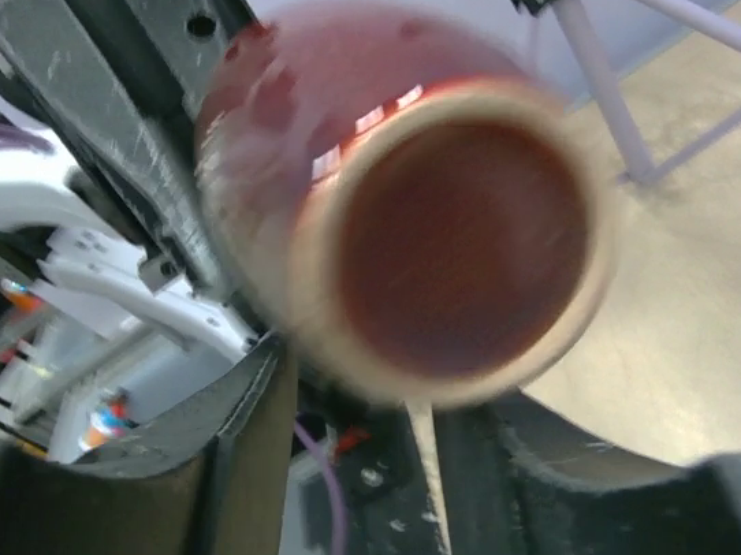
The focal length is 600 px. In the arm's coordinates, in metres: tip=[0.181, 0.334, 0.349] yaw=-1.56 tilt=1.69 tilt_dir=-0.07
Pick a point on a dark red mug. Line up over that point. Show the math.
Dark red mug: at (429, 309)
Going straight down, the gripper lands: below the picture
Offset right in the picture: about 0.043 m
Offset up in the picture: about -0.042 m, after correcting for the viewing angle (in raw pixels, the point is above the landing spot)
Picture right, in the arm's axes = (cos(yaw), sin(yaw)) = (cos(-1.56), sin(-1.56)) = (0.011, -1.000)
Picture up, in the arm's axes = (-sin(yaw), cos(yaw)) = (1.000, 0.011)
Move = offset right * picture right + offset up * picture up = 0.043 * (0.011, -1.000) + (-0.042) * (1.000, 0.011) = (-0.042, -0.043) m
New position = tip + move = (0.181, 0.334) + (-0.042, -0.043) = (0.139, 0.291) m
Distance to move = sqrt((-0.042)^2 + (-0.043)^2) = 0.060 m
Lined up already (within 0.02 m)? 0.060 >= 0.02, so no
